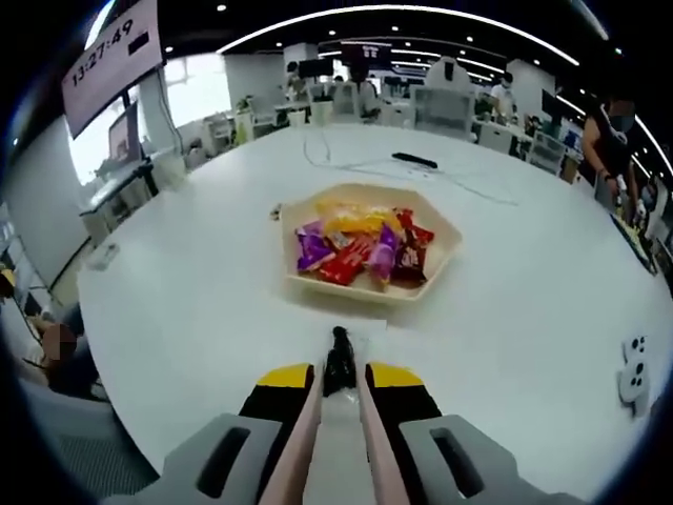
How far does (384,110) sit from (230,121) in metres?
2.932

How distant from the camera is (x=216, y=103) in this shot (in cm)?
355.2

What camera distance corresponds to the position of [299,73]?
2794 millimetres

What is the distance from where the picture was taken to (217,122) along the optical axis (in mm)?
3280

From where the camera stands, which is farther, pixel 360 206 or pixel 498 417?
pixel 360 206

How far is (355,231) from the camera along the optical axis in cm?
26.0

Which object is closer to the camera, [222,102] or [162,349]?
[162,349]

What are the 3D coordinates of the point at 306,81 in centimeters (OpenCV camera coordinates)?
(-62.5, -329.9, 308.9)

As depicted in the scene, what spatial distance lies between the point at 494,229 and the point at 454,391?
26.3 centimetres

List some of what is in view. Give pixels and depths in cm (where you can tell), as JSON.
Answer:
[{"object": "tray", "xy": [368, 284]}, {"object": "bare table", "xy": [189, 305], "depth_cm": 21.0}]

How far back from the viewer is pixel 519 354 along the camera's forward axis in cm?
15.0

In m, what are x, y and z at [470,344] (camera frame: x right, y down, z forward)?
(0.118, 0.076, 0.168)

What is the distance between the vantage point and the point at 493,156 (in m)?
0.621

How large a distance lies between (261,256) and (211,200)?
249 mm

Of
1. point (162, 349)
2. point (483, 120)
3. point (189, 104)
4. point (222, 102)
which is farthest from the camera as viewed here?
point (222, 102)

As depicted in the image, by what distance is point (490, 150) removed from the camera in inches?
26.91

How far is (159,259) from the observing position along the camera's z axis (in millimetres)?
272

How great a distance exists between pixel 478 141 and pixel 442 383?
278.7 cm
